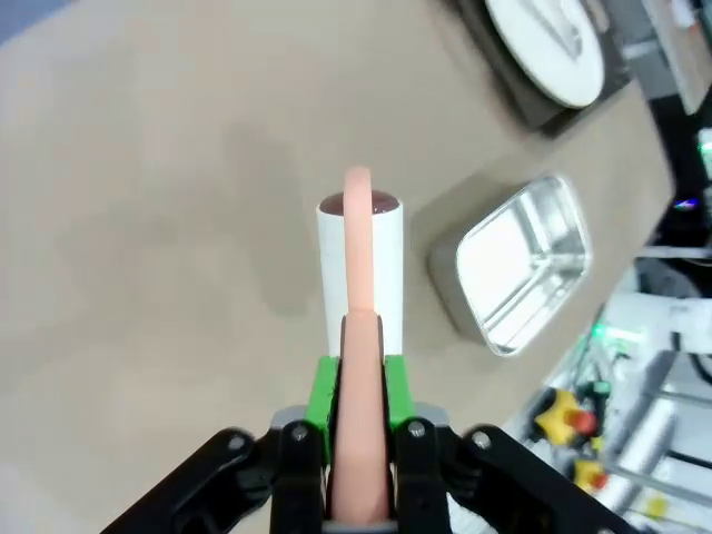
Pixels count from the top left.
**Please verify whether the lens is less than 30 cm from the spot at pixel x=371, y=375. Answer yes or no.**
yes

**Which has the lower depth value, the spot at pixel x=619, y=258 or the spot at pixel x=49, y=52?**
the spot at pixel x=49, y=52

**The spot at pixel x=413, y=164 or the spot at pixel x=268, y=171, which one's closer?**
the spot at pixel x=268, y=171

**Please tell me the depth of the spot at pixel x=587, y=231 as seen from the camera.**
49.5 cm

**Estimate how far from the lens the spot at pixel x=562, y=327 is.**
47.0 cm

